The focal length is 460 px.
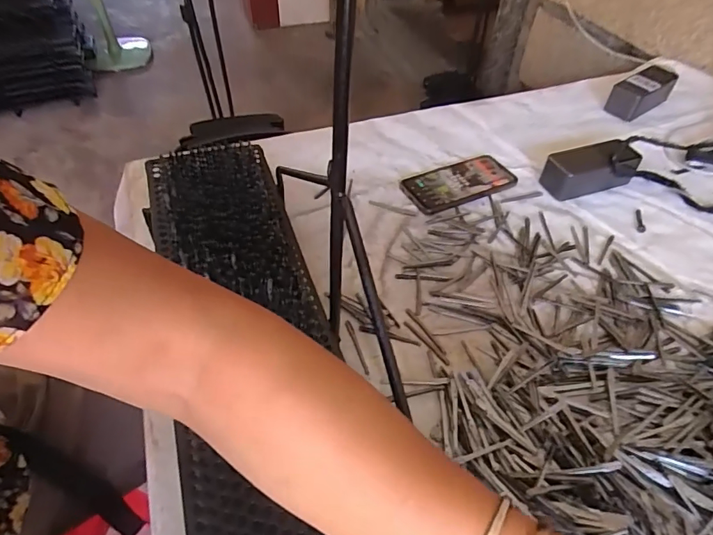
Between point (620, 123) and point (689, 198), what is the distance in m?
0.21

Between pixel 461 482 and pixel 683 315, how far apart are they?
0.45 m

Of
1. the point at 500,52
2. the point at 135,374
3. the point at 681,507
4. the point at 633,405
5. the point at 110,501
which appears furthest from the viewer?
the point at 500,52

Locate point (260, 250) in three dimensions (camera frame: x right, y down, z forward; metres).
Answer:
(-0.093, -0.017, 0.452)

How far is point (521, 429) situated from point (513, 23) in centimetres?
138.2

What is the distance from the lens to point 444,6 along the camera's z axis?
2.35m

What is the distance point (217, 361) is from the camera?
22.0cm

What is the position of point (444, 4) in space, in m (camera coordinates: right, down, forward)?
(0.442, -1.325, 2.340)

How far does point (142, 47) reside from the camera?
222.9cm

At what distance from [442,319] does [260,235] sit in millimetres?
216

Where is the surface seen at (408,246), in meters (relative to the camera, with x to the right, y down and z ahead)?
(0.066, -0.027, 0.584)

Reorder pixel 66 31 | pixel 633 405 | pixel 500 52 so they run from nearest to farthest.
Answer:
pixel 633 405
pixel 500 52
pixel 66 31

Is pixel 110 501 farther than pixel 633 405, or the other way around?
pixel 110 501

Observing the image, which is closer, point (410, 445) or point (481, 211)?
point (410, 445)

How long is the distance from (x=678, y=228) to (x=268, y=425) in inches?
25.41

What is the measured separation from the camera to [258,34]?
229.4cm

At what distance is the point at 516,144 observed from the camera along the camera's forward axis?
752 millimetres

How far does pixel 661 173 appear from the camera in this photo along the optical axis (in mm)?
695

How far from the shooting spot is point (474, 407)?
0.43m

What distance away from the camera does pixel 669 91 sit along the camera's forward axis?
86.6cm

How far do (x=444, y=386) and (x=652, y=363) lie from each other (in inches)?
8.95

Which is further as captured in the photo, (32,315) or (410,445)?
(410,445)

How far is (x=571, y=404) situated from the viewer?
1.459 ft
